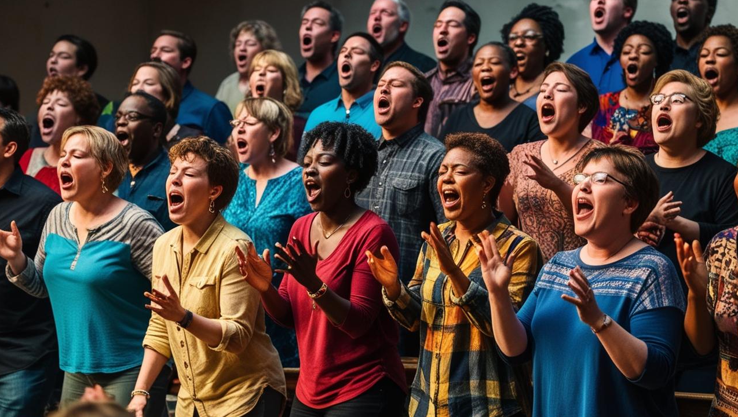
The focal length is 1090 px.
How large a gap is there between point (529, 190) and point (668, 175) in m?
0.55

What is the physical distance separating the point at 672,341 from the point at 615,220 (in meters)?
0.40

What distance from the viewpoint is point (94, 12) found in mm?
9125

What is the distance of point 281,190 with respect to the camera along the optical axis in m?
4.92

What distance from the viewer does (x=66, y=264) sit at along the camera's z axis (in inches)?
171

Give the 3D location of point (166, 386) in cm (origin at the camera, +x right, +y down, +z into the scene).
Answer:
(-79, 70, 429)

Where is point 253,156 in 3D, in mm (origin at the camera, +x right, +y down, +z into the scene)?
(-529, -240, 5011)

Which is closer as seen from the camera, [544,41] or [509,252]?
[509,252]

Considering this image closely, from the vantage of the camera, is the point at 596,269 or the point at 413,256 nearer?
the point at 596,269

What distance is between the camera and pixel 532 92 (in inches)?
237

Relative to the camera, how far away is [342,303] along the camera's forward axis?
11.9ft

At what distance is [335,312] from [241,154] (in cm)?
159

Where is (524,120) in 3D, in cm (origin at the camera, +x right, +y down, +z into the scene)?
(74, -42, 522)

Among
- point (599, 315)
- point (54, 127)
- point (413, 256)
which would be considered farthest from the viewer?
point (54, 127)

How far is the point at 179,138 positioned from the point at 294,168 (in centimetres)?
113

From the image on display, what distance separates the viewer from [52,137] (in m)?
5.96

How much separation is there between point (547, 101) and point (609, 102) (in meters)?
1.22

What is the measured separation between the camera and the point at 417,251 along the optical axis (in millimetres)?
4664

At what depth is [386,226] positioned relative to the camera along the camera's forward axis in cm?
384

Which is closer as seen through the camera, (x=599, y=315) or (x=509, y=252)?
(x=599, y=315)

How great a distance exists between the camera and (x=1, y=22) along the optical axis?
28.5ft

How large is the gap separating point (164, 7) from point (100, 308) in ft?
18.6

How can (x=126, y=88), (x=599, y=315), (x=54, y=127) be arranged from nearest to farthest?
1. (x=599, y=315)
2. (x=54, y=127)
3. (x=126, y=88)
